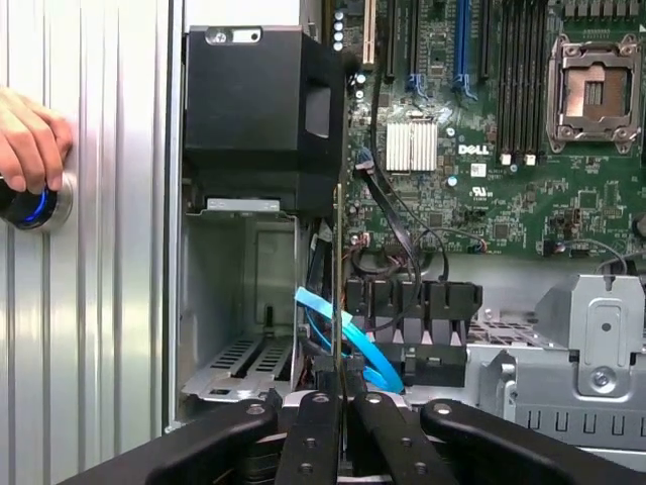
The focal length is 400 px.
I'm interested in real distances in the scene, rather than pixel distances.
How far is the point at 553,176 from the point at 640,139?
0.260 feet

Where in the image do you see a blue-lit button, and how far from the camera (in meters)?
(35, 207), 0.379 meters

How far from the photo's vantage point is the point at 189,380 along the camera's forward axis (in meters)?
0.27

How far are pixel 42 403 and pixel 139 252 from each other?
188 mm

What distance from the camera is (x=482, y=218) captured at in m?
0.36

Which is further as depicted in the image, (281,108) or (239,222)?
(239,222)

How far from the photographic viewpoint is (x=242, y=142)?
223 mm

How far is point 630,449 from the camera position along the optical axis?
0.28m

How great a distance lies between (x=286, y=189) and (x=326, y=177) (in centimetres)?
2.8

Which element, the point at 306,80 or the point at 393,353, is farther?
the point at 393,353

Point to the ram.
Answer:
(337, 273)

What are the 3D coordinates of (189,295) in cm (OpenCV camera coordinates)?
(-8.7, 3.1, 25.9)

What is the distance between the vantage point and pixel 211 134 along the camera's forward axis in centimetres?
22.4

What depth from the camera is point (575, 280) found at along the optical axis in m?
0.28

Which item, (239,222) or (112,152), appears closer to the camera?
(239,222)

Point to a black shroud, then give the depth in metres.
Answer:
(262,112), 0.221 metres

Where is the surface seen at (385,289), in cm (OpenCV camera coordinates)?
(4.6, 3.1, 29.1)

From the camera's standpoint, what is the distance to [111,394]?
0.41 m

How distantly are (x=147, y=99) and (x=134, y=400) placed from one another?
30.7 centimetres

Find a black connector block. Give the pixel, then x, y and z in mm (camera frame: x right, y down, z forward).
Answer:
(409, 304), at (63, 41, 285)

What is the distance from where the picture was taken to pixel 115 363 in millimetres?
406
